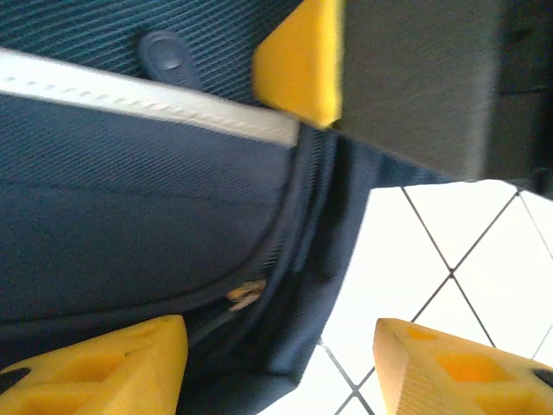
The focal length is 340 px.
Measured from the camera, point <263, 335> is 12.3 cm away.
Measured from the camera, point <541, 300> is 25.8 cm away.
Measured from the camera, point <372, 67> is 7.5 cm away.
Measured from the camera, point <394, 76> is 7.3 cm away.
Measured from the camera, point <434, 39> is 6.8 cm away.
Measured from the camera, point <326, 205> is 12.6 cm away.
